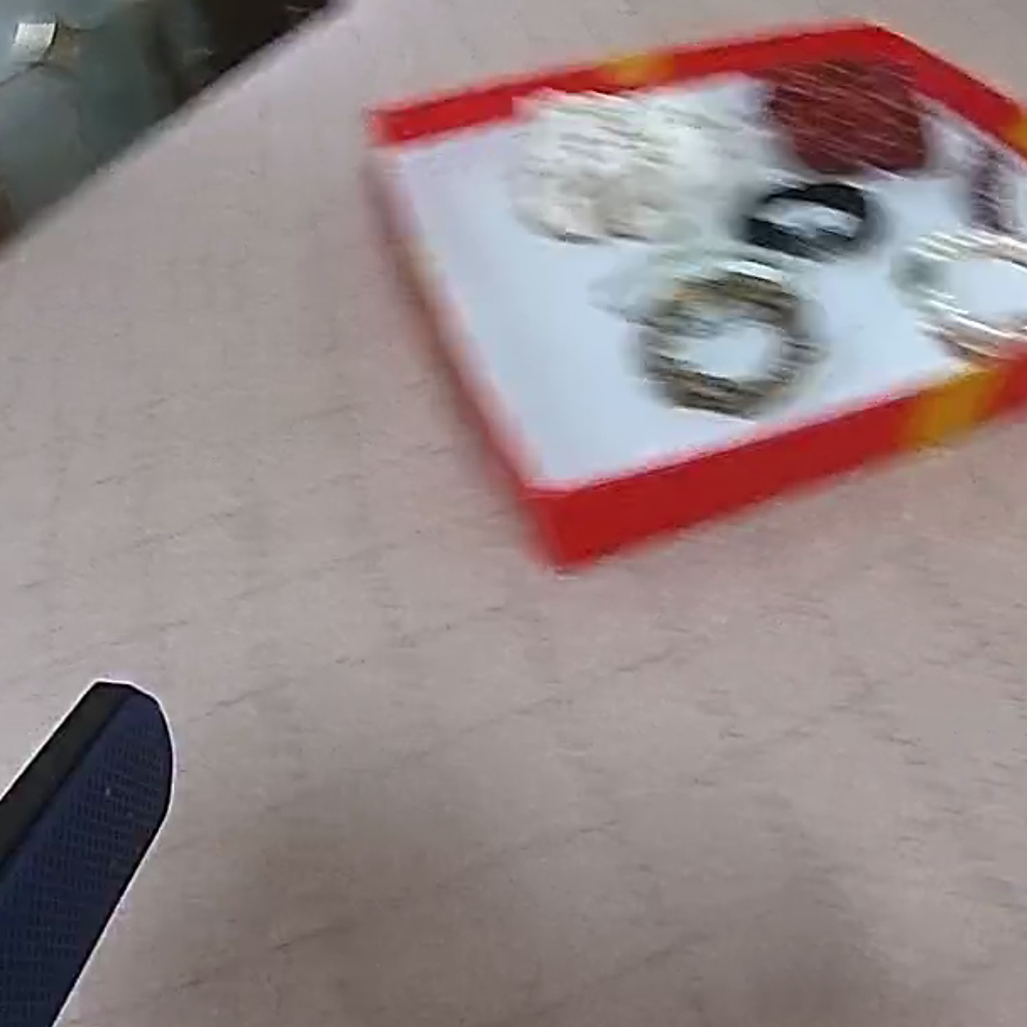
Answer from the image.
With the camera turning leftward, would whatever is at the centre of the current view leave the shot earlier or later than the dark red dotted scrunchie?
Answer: later
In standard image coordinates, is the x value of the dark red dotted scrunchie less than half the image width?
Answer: no
